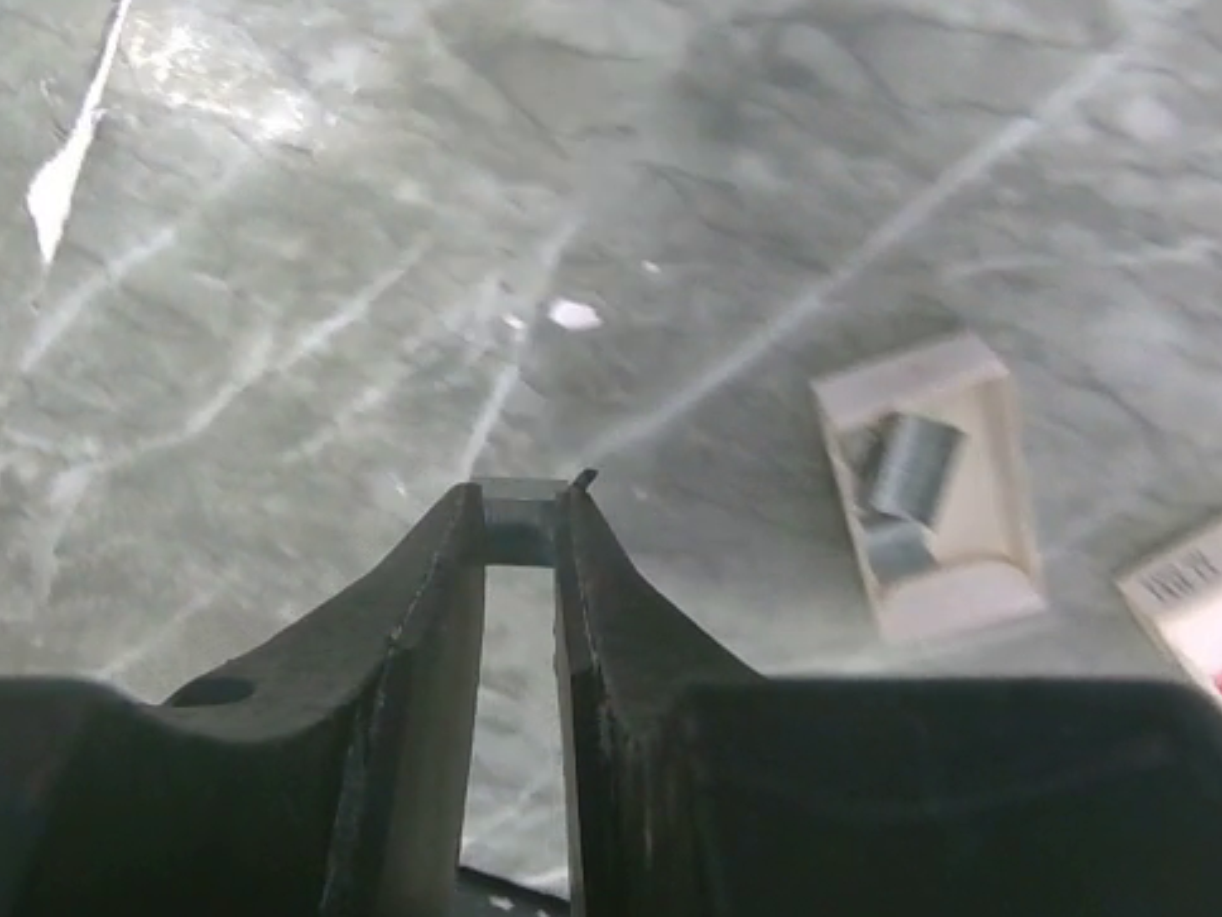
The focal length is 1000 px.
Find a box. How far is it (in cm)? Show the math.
Location: (920, 423)
Edge pixels: (847, 511), (1023, 467)
Apparent size = √((1023 − 847)² + (511 − 467)²) = 181 px
Real size ≈ 3.4 cm
Depth = focal length × real size / apparent size = 1000 × 3.4 / 181 = 18.8 cm
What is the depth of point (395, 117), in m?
0.157
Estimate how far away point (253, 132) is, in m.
0.158
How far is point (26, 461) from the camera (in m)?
0.183
